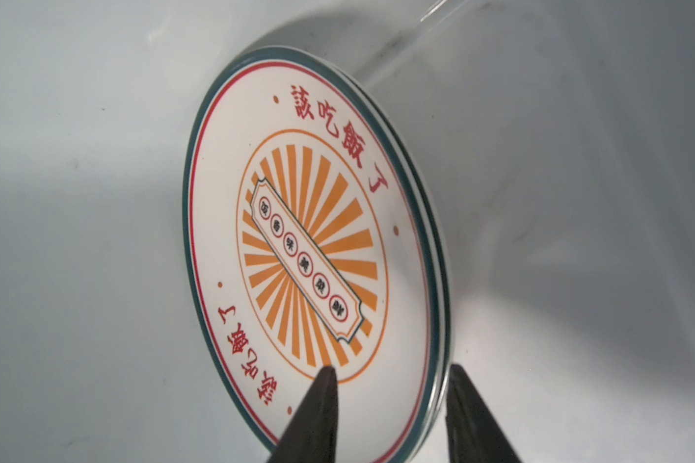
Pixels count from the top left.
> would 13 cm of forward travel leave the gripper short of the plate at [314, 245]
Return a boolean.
false
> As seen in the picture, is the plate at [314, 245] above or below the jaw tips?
above
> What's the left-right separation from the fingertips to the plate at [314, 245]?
2.8 cm to the left
